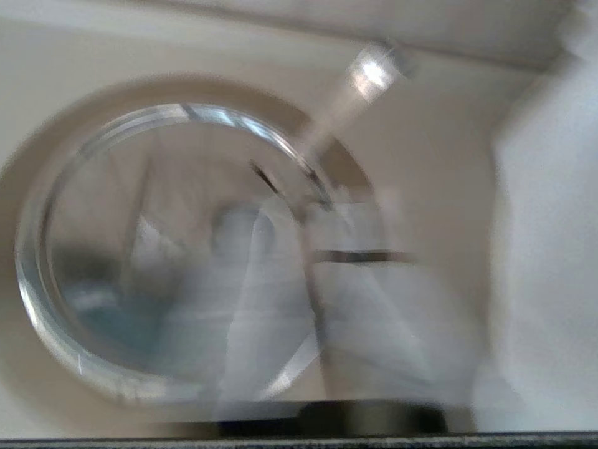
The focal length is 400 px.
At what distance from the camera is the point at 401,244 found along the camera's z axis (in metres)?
0.356

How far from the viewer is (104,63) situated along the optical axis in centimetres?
35.8

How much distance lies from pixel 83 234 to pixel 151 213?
0.051 m

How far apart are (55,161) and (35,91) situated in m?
0.096

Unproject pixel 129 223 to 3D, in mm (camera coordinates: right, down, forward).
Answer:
(-130, -1, 298)

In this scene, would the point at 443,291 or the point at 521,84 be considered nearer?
the point at 443,291

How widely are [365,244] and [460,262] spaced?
0.090 m

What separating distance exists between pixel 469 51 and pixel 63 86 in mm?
392

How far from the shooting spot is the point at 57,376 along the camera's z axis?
251 millimetres

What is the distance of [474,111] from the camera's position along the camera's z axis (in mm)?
431

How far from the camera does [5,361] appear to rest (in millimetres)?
247

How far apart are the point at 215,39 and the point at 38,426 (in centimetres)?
34.3

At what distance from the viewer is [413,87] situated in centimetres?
42.6

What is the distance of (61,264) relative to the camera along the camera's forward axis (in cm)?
27.4

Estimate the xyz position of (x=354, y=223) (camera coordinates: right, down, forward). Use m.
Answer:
(0.046, -0.001, 0.347)

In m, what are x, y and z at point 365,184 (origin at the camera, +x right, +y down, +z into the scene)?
(0.060, -0.036, 0.370)

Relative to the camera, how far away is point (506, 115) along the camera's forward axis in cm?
44.1

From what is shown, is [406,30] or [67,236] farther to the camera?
[406,30]

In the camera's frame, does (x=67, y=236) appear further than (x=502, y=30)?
No

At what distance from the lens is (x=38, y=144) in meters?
0.293

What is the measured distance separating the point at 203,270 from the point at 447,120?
0.946 ft
